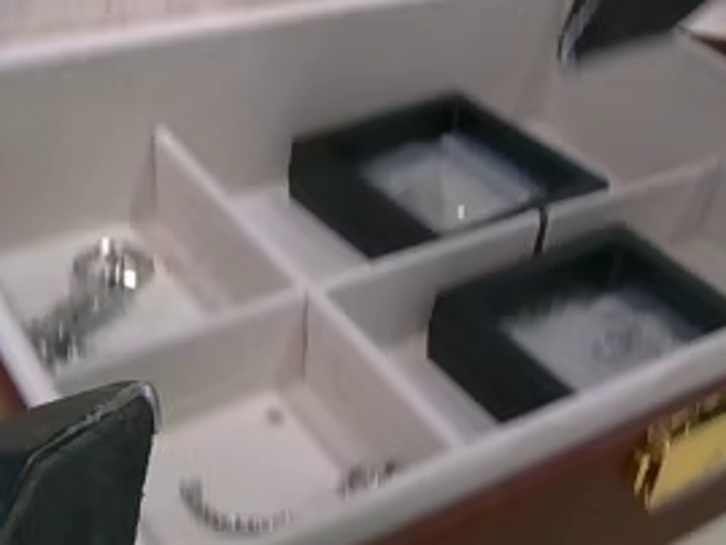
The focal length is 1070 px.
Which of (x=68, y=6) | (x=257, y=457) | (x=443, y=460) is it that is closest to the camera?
(x=443, y=460)

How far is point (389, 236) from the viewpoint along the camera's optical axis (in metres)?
0.295

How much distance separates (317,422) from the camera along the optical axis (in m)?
0.249

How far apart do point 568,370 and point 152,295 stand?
0.360 feet

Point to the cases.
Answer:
(511, 249)

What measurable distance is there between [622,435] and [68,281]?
158 mm

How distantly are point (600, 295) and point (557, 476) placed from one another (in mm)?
115

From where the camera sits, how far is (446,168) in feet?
1.083

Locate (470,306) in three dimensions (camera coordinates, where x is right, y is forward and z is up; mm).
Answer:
(27, 264, -8)

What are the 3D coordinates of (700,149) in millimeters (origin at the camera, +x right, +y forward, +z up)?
(101, 315, 37)

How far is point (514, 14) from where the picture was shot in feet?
1.134

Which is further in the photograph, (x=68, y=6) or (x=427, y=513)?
(x=68, y=6)

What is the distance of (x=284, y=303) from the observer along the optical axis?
24.3 centimetres

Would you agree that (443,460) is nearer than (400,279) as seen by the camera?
Yes

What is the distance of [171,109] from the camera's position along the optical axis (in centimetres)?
29.5

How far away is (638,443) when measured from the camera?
0.632 ft

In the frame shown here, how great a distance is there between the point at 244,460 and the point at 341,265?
0.079 metres

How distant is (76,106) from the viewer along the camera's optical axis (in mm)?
279
